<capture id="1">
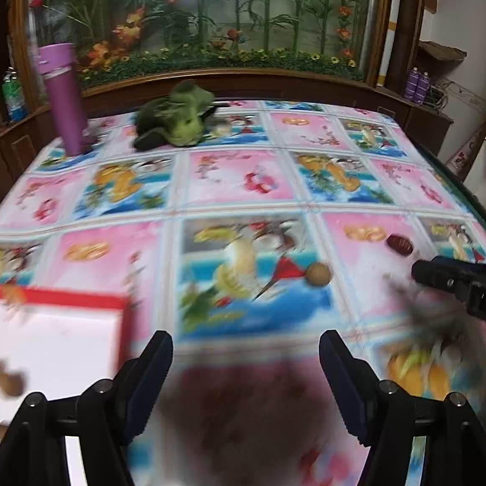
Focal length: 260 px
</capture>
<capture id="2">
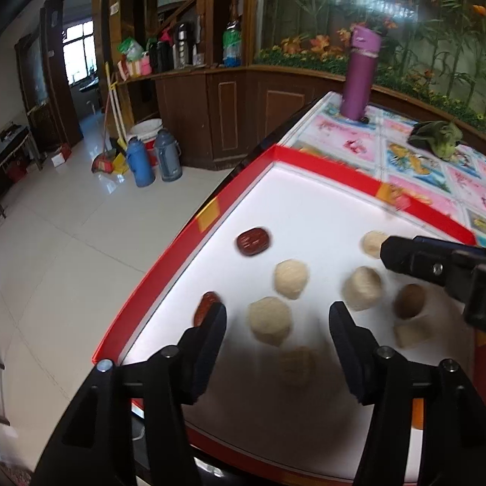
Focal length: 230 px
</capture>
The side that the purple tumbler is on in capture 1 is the left.
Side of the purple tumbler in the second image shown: right.
